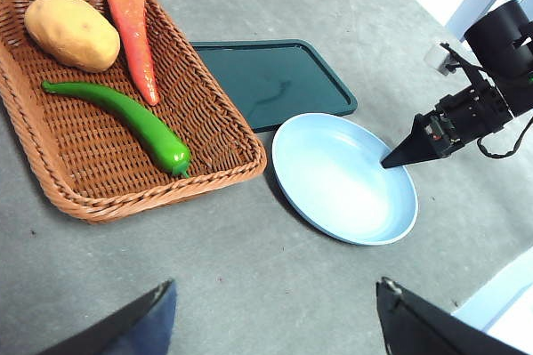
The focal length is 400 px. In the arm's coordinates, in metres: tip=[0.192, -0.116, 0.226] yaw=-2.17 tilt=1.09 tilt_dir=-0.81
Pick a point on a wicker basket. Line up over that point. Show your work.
Wicker basket: pixel (156, 188)
Going straight down, the gripper lands: below the picture
Offset right in the picture ≈ -0.048 m
Offset up in the picture ≈ 0.160 m
Picture right, in the arm's axes = (cos(yaw), sin(yaw)) = (cos(-2.17), sin(-2.17)) = (-0.564, -0.826)
Picture up, in the arm's axes = (-sin(yaw), cos(yaw)) = (0.826, -0.564)
Move = offset right × picture right + offset up × picture up = -0.048 × (-0.564, -0.826) + 0.160 × (0.826, -0.564) = (0.159, -0.051) m
Goal = tip + move = (0.192, -0.116) + (0.159, -0.051) = (0.351, -0.167) m
Length of the move = √(0.159² + (-0.051)²) = 0.167 m
Lined up already (within 0.02 m)? 0.167 ≥ 0.02, so no
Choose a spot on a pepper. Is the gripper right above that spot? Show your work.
Pepper: pixel (144, 123)
Going straight down, the gripper lands: below the picture
Offset right in the picture ≈ -0.072 m
Offset up in the picture ≈ 0.255 m
Picture right, in the arm's axes = (cos(yaw), sin(yaw)) = (cos(-2.17), sin(-2.17)) = (-0.564, -0.826)
Picture up, in the arm's axes = (-sin(yaw), cos(yaw)) = (0.826, -0.564)
Move = offset right × picture right + offset up × picture up = -0.072 × (-0.564, -0.826) + 0.255 × (0.826, -0.564) = (0.251, -0.084) m
Goal = tip + move = (0.192, -0.116) + (0.251, -0.084) = (0.443, -0.200) m
Length of the move = √(0.251² + (-0.084)²) = 0.265 m
Lined up (within 0.02 m)? 0.265 ≥ 0.02, so no
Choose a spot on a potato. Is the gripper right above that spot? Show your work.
Potato: pixel (71, 32)
Going straight down, the gripper lands: below the picture
Offset right in the picture ≈ -0.155 m
Offset up in the picture ≈ 0.321 m
Picture right, in the arm's axes = (cos(yaw), sin(yaw)) = (cos(-2.17), sin(-2.17)) = (-0.564, -0.826)
Picture up, in the arm's axes = (-sin(yaw), cos(yaw)) = (0.826, -0.564)
Move = offset right × picture right + offset up × picture up = -0.155 × (-0.564, -0.826) + 0.321 × (0.826, -0.564) = (0.353, -0.053) m
Goal = tip + move = (0.192, -0.116) + (0.353, -0.053) = (0.545, -0.169) m
Length of the move = √(0.353² + (-0.053)²) = 0.357 m
Lined up (within 0.02 m)? 0.357 ≥ 0.02, so no
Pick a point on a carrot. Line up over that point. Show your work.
Carrot: pixel (133, 45)
Going straight down, the gripper lands: below the picture
Offset right in the picture ≈ -0.104 m
Offset up in the picture ≈ 0.354 m
Picture right, in the arm's axes = (cos(yaw), sin(yaw)) = (cos(-2.17), sin(-2.17)) = (-0.564, -0.826)
Picture up, in the arm's axes = (-sin(yaw), cos(yaw)) = (0.826, -0.564)
Move = offset right × picture right + offset up × picture up = -0.104 × (-0.564, -0.826) + 0.354 × (0.826, -0.564) = (0.351, -0.114) m
Goal = tip + move = (0.192, -0.116) + (0.351, -0.114) = (0.543, -0.230) m
Length of the move = √(0.351² + (-0.114)²) = 0.369 m
Lined up already (within 0.02 m)? 0.369 ≥ 0.02, so no
